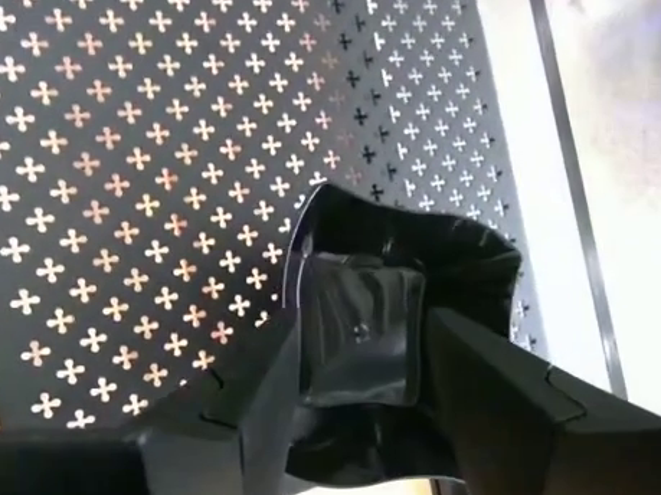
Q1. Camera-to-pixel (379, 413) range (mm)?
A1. 141 millimetres

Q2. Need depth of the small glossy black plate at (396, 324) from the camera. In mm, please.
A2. 132 millimetres

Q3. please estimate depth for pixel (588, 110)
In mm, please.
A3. 1609 millimetres

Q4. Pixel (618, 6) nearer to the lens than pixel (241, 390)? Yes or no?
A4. no

